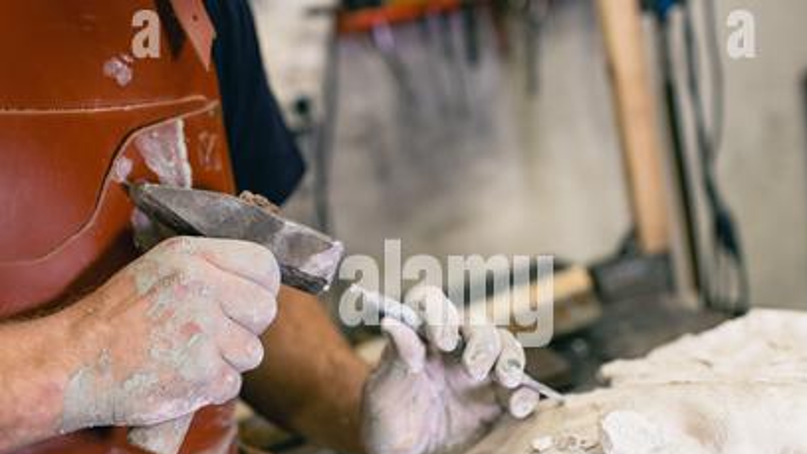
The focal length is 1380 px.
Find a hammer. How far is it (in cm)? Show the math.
Position in the image: (236, 225)
Edges: (151, 453), (256, 205)
Span in pixels = √((256 − 151)² + (453 − 205)²) = 269 px
True span ≈ 14.9 cm
Depth = focal length × true span ÷ span in pixels = 1380 × 14.9 ÷ 269 = 76.4 cm
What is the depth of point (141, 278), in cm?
73.4
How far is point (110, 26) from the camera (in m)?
0.765
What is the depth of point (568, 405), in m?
0.877
